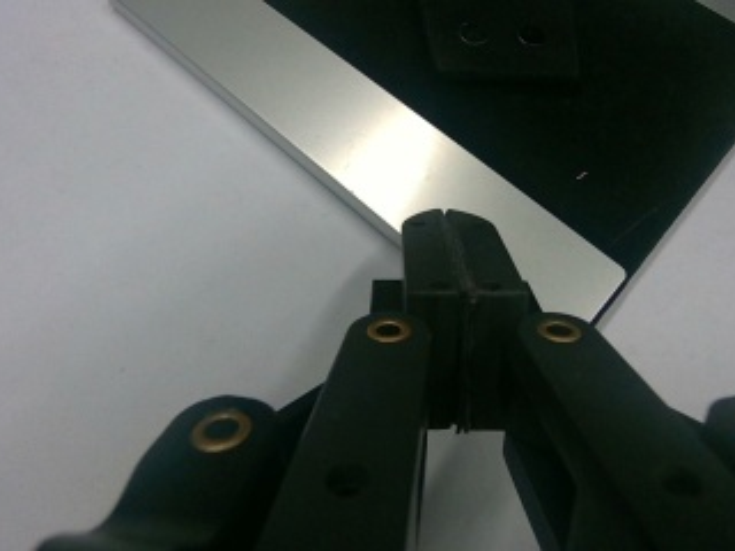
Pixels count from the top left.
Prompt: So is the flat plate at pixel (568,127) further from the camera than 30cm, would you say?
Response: No.

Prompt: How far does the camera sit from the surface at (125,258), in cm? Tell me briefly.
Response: From the viewpoint of this photo, the surface at (125,258) is 11.6cm away.

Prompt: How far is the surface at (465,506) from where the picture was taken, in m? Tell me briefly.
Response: Along the camera's viewing axis, the surface at (465,506) is 0.092m out.

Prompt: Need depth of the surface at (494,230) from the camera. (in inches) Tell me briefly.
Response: The distance between the lens and the surface at (494,230) is 3.7in.

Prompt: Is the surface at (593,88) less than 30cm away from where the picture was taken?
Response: Yes.

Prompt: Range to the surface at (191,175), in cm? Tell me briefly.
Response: The depth of the surface at (191,175) is 12.6cm.

